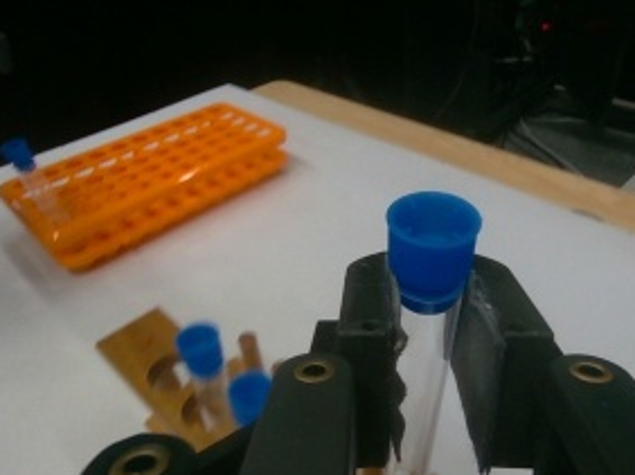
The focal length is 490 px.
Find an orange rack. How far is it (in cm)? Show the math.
Location: (136, 185)
Edge pixels: (29, 231), (284, 133)
Span in pixels = sqrt((284 - 29)^2 + (231 - 133)^2) = 273 px
True span: about 23.7 cm
Depth = focal length * true span / span in pixels = 490 * 23.7 / 273 = 42.5 cm
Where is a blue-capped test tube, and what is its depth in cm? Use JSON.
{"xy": [433, 221], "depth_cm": 8.3}
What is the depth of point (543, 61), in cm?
196.8
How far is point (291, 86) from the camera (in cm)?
76.7
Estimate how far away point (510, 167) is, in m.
0.556
